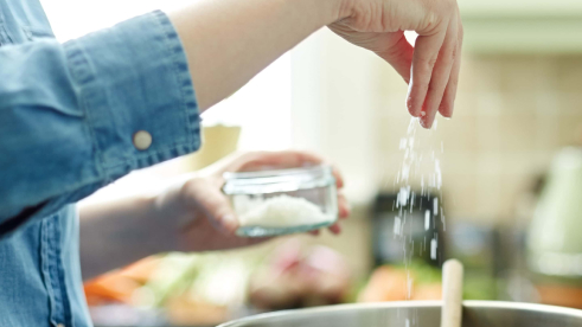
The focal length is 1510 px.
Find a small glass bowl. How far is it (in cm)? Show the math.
Position in the image: (282, 199)
Endpoints: (230, 202), (338, 198)
Size in pixels = √((338 − 230)² + (202 − 198)²) = 108 px
Physical size ≈ 8.1 cm
Depth = focal length × physical size ÷ size in pixels = 1510 × 8.1 ÷ 108 = 113.2 cm
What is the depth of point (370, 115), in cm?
255.1
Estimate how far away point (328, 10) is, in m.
0.893
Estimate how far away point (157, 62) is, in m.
0.843
